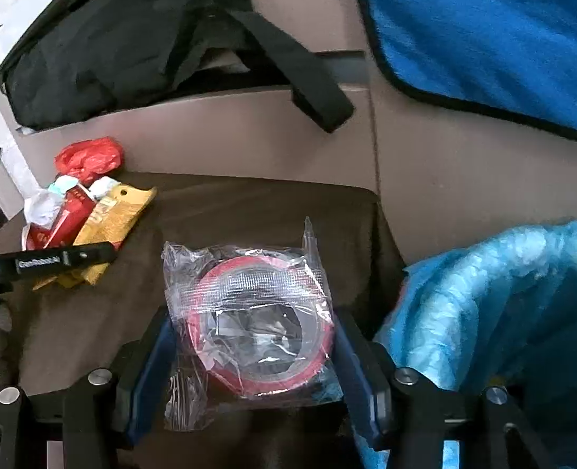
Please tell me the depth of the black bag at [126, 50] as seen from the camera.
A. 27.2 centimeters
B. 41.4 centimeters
A
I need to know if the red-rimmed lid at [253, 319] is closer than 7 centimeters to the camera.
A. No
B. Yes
A
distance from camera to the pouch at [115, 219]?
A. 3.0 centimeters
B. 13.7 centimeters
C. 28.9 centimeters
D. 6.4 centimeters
C
